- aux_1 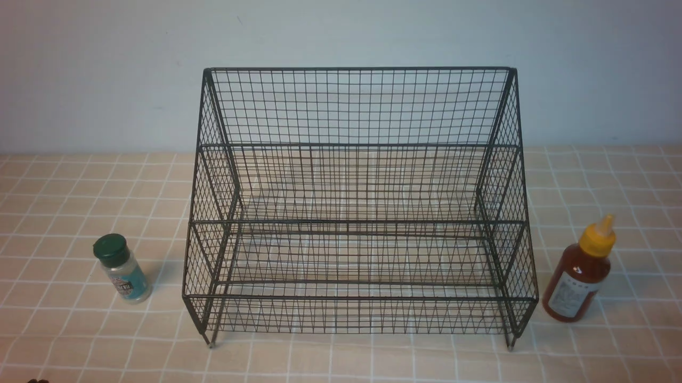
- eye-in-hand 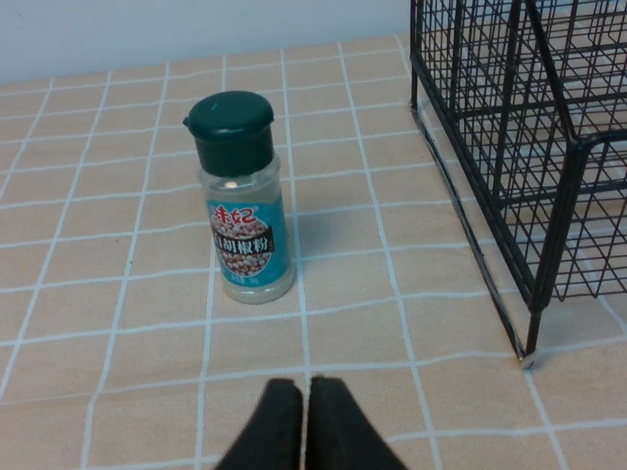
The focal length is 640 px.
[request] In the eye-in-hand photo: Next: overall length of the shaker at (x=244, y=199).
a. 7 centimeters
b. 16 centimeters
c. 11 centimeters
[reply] c. 11 centimeters
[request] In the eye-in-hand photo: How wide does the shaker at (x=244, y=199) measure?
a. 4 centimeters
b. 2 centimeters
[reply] a. 4 centimeters
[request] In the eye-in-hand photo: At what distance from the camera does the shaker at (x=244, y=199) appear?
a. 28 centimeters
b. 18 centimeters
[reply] a. 28 centimeters
